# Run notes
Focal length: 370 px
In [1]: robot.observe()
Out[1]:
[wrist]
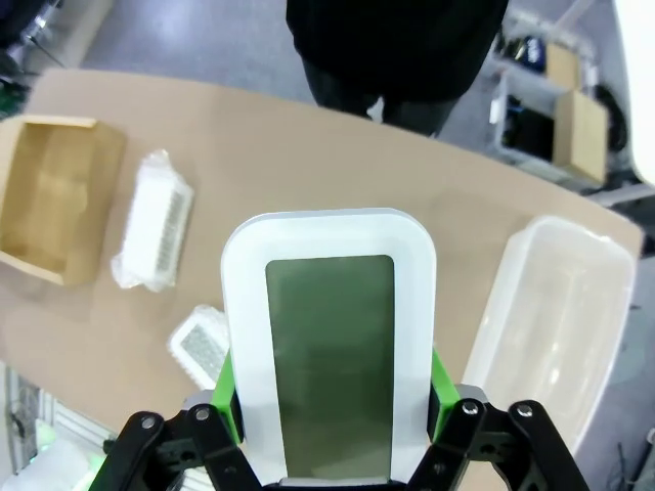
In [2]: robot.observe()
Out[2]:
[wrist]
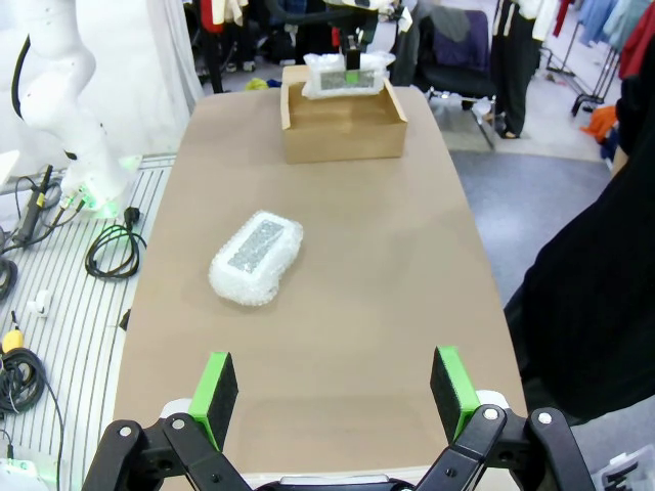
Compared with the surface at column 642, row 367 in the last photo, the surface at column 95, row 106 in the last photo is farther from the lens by 126.4 cm.
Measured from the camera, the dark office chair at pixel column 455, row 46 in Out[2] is 203.8 cm away.
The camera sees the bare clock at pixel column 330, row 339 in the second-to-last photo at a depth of 10.9 cm.
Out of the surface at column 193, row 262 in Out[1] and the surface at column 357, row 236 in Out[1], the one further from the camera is the surface at column 193, row 262 in Out[1].
